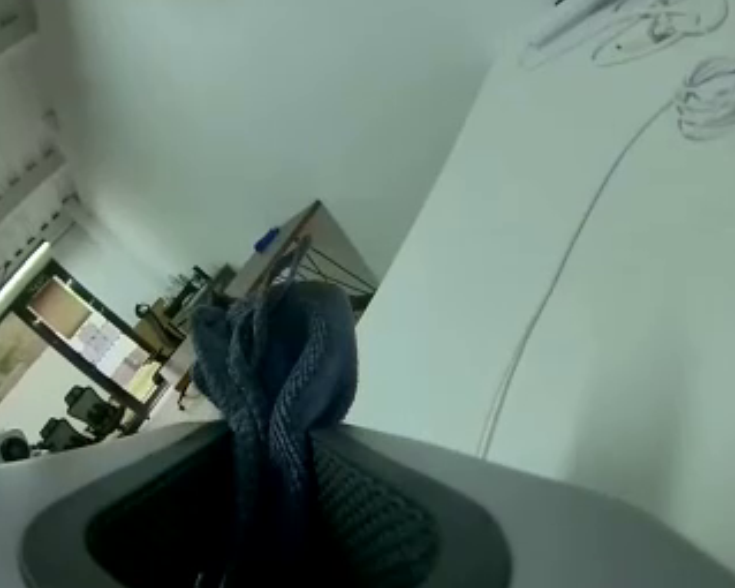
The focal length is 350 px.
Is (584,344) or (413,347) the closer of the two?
(584,344)

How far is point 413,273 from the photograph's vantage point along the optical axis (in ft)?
1.393

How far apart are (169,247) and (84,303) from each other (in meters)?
2.028

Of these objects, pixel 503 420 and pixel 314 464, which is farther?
pixel 503 420

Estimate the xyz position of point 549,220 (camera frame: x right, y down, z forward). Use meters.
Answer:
(0.165, -0.062, 0.305)

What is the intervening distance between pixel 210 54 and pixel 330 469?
138.9cm

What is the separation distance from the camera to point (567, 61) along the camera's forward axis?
44.8cm

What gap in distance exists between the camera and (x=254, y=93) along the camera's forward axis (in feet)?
3.563

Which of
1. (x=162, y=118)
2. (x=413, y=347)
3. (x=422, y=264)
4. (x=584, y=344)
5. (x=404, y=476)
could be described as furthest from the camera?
(x=162, y=118)

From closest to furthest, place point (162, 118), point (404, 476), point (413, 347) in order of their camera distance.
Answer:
1. point (404, 476)
2. point (413, 347)
3. point (162, 118)

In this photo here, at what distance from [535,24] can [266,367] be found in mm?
858

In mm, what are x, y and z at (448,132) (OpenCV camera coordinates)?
(247, -456, 959)

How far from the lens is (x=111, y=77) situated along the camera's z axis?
4.133 ft

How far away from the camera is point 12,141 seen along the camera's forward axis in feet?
5.436

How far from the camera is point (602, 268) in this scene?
0.233m

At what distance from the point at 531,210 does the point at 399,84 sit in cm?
74.7

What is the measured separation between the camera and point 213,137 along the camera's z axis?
54.07 inches

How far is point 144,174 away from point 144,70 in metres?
0.975

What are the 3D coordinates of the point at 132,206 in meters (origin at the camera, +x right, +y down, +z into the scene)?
(-2.020, -0.748, 2.502)

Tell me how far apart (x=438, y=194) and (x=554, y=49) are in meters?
0.350

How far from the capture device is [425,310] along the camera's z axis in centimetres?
36.3

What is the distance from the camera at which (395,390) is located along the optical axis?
1.027 feet

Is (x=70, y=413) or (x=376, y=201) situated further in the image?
(x=70, y=413)
